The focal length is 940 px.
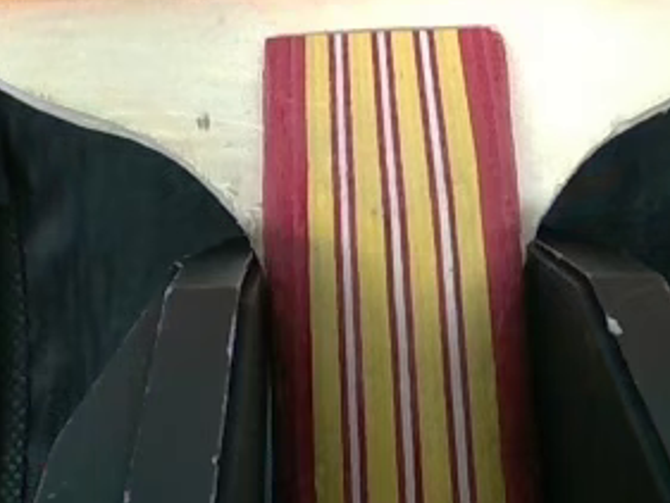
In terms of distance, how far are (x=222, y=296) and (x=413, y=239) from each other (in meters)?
0.018

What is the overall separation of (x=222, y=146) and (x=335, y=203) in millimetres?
13

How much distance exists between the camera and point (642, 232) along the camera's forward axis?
110 millimetres

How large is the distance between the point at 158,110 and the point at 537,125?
0.038 meters

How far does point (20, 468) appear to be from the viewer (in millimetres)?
110

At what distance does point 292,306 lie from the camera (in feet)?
0.276

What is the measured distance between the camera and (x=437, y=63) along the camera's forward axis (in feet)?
0.301

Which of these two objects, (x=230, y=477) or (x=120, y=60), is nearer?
(x=230, y=477)

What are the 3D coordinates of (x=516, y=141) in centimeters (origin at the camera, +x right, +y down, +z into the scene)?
(1.8, -1.1, 9.3)

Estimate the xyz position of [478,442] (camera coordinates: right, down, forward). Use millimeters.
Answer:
(12, 16, 82)

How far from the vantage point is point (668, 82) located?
96 mm

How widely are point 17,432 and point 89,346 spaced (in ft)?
0.042

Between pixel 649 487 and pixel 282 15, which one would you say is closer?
pixel 649 487

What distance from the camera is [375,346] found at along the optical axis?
3.24 inches

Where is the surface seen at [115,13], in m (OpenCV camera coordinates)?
(-0.023, -0.025, 0.095)

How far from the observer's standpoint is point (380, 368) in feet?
0.269

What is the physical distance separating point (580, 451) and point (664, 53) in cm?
4.4

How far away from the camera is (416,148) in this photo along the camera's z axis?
89mm

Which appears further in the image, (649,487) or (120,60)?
(120,60)

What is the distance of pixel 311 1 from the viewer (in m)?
0.095
